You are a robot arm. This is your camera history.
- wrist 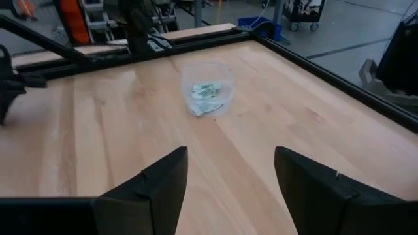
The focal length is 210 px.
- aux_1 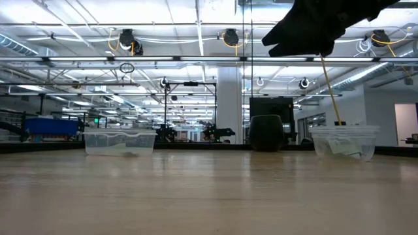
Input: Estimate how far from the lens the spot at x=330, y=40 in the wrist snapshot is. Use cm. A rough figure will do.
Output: 285cm.
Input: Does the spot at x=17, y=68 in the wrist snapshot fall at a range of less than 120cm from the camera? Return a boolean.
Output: True
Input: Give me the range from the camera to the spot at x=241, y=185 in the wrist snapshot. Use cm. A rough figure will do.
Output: 29cm.
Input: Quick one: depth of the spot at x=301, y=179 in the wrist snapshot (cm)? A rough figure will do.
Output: 8cm.
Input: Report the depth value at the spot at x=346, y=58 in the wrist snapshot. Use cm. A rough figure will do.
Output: 245cm.
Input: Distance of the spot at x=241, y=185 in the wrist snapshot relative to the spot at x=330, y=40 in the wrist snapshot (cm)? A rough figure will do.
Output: 323cm.
